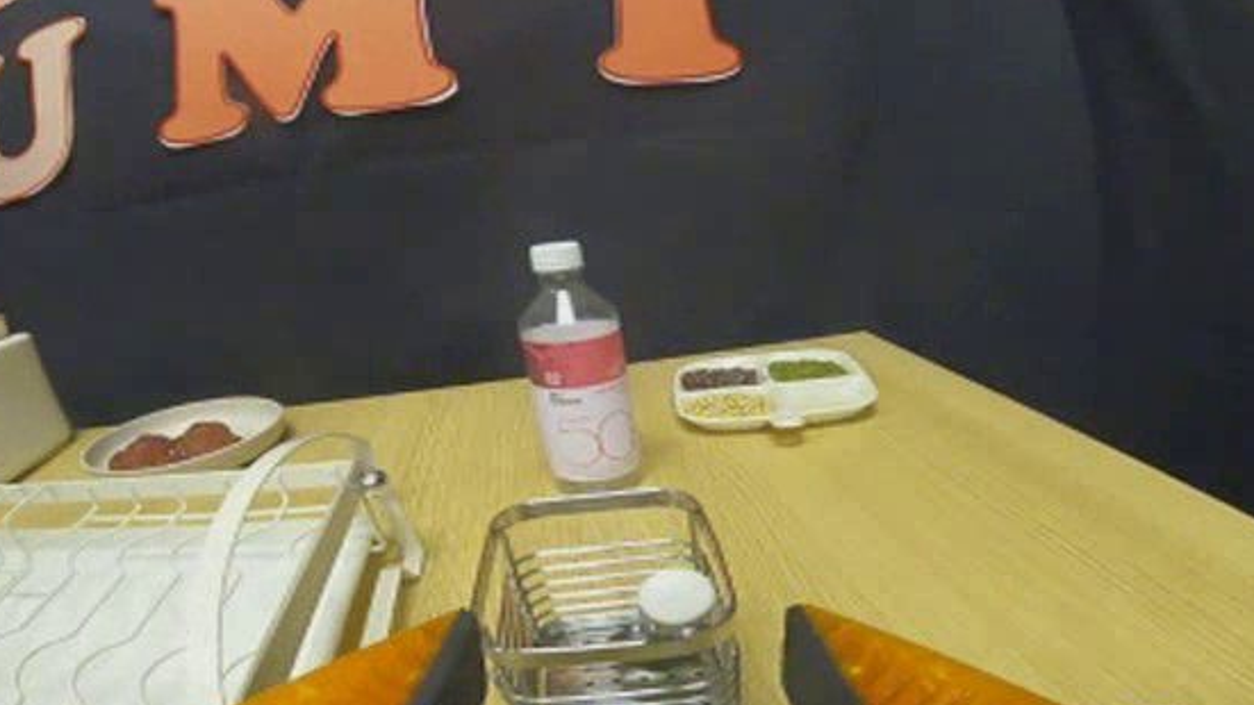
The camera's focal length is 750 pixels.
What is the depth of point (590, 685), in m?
0.232
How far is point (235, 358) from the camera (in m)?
0.776
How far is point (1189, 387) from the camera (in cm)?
69.3
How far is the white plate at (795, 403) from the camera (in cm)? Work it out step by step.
Real size ~ 16.0 cm
Opposite edges: (672, 400), (871, 382)
Apparent size = sqrt((871 - 672)**2 + (400 - 382)**2) = 200 px
Distance from the camera = focal length * real size / apparent size = 750 * 16.0 / 200 = 60.0 cm
